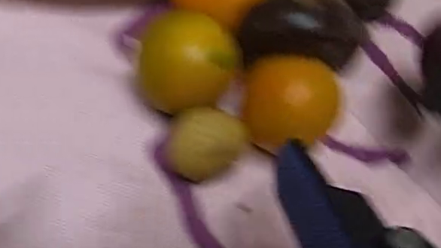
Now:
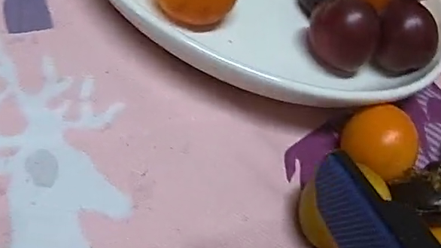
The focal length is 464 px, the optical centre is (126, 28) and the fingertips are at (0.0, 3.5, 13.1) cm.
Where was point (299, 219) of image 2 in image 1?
[140, 95]
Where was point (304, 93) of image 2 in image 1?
out of view
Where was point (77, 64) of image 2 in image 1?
out of view
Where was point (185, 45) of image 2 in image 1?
out of view
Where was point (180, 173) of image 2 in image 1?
[5, 83]
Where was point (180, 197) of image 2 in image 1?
[8, 106]
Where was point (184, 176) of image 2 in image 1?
[10, 85]
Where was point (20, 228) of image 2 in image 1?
out of view
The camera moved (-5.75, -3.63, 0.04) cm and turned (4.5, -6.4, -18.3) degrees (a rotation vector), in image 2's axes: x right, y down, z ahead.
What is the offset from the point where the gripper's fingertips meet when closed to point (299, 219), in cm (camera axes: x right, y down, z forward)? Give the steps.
Match in image 1: (140, 95)
Lens distortion: too large to triangulate
Estimated depth ≈ 17.1 cm
Right of the camera ≈ 7.2 cm
Down from the camera ≈ 7.9 cm
Offset = (right, down, depth) - fingertips = (7.2, 7.9, 17.1) - (0.0, 3.5, 13.1) = (7.2, 4.4, 4.0) cm
Between the fingers? no
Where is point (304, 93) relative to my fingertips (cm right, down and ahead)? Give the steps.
Match in image 1: out of view, so can't triangulate
Estimated depth ≈ 18.0 cm
Right of the camera ≈ 7.3 cm
Down from the camera ≈ 2.7 cm
Offset = (right, down, depth) - fingertips = (7.3, 2.7, 18.0) - (0.0, 3.5, 13.1) = (7.3, -0.8, 4.9) cm
Between the fingers? no
